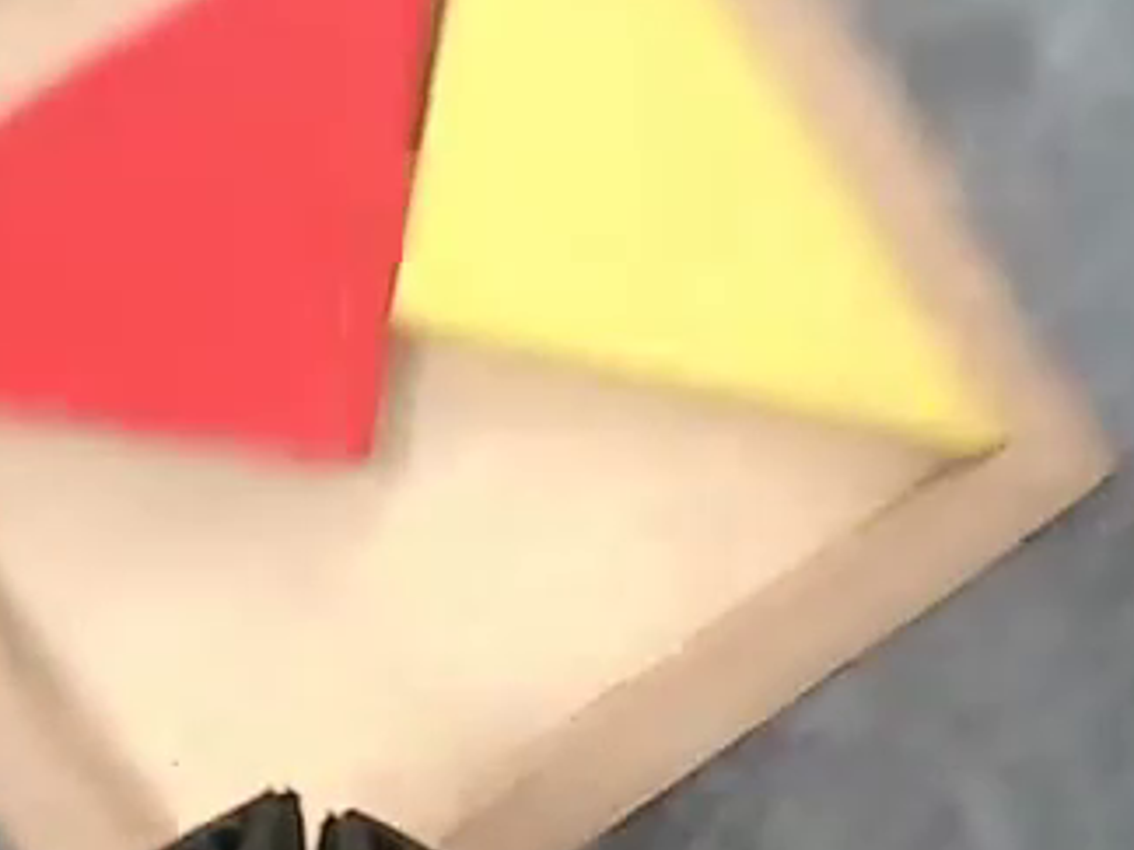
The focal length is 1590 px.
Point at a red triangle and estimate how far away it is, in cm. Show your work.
Location: (166, 246)
Endpoints: (42, 95), (264, 443)
Size in the image = sqrt((264 - 42)^2 + (443 - 95)^2) = 413 px
Real size: about 4.1 cm
Distance from the camera = focal length * real size / size in the image = 1590 * 4.1 / 413 = 15.8 cm
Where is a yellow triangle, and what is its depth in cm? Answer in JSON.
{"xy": [631, 204], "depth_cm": 16.7}
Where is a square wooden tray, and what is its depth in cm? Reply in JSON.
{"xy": [484, 634], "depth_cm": 17.5}
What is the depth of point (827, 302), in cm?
17.3
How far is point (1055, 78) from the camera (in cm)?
18.4
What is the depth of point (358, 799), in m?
0.173
